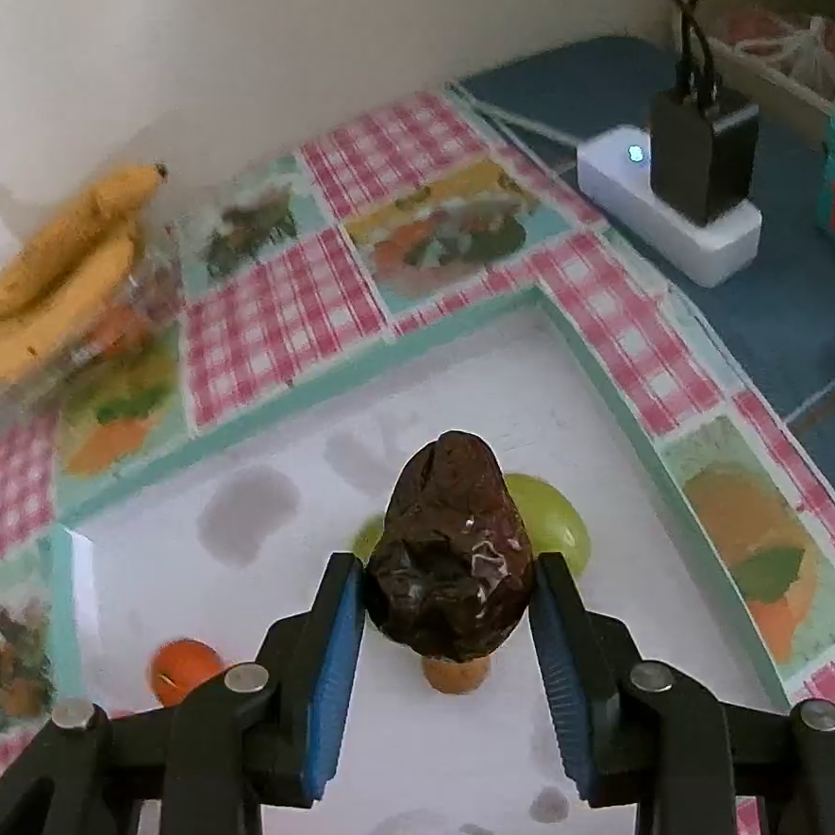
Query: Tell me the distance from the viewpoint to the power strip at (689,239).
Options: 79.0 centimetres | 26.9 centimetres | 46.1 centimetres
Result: 26.9 centimetres
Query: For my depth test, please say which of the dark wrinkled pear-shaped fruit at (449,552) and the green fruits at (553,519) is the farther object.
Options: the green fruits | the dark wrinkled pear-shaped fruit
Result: the green fruits
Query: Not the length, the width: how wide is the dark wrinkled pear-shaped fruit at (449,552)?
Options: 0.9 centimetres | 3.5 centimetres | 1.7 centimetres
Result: 3.5 centimetres
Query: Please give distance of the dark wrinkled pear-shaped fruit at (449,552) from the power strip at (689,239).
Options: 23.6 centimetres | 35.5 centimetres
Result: 23.6 centimetres
